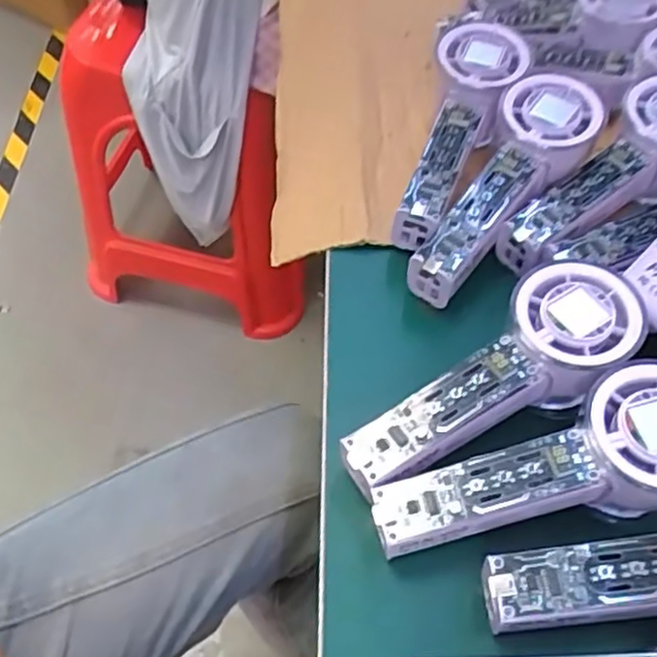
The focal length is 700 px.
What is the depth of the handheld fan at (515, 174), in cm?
38.3
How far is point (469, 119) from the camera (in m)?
0.394
